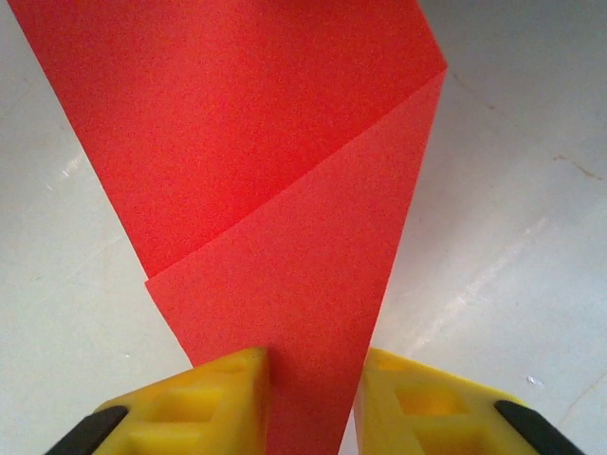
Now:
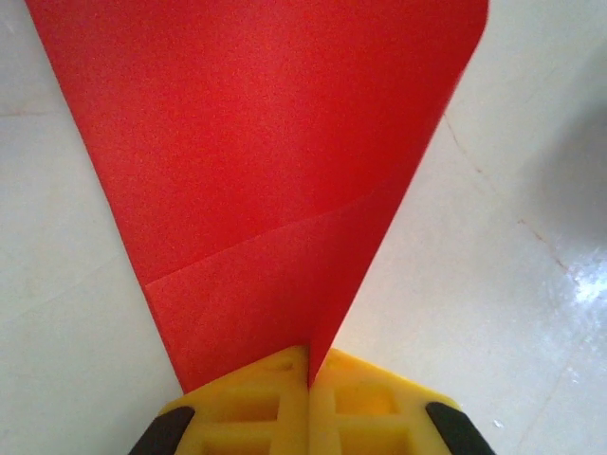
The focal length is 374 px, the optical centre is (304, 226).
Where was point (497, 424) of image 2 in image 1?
[534, 380]
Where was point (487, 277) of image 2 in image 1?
[510, 221]
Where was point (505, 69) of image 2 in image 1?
out of view
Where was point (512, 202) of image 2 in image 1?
[544, 137]
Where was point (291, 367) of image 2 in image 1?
on the gripper
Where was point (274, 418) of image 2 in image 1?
on the gripper
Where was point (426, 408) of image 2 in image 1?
on the gripper
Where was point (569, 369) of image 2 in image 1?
out of view
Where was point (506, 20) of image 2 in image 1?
out of view
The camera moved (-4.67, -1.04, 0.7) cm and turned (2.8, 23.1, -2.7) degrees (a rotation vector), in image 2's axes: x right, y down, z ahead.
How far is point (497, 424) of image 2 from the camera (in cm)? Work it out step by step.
In image 1: (534, 380)
Lens distortion: small
Without the rotation = (534, 380) rotated by (-2.8, -23.1, 2.7) degrees = (356, 385)
Parallax in x = 356 - 497 = -141 px
Pixels from centre = 356 - 304 = 52 px
Depth = (focal length * move right - pixels from centre * move ahead) / parallax = (374 * (-4.67) - 52 * 0.7) / (-141) = (-1746.58 - 36.4) / (-141) = -1782.98 / (-141) = 12.6 cm
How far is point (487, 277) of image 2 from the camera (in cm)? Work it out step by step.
In image 1: (510, 221)
Lens distortion: small
Without the rotation = (510, 221) rotated by (-2.8, -23.1, 2.7) degrees = (341, 244)
Parallax in x = 341 - 487 = -146 px
Pixels from centre = 341 - 304 = 37 px
Depth = (focal length * move right - pixels from centre * move ahead) / parallax = (374 * (-4.67) - 37 * 0.7) / (-146) = (-1746.58 - 25.9) / (-146) = -1772.48 / (-146) = 12.1 cm
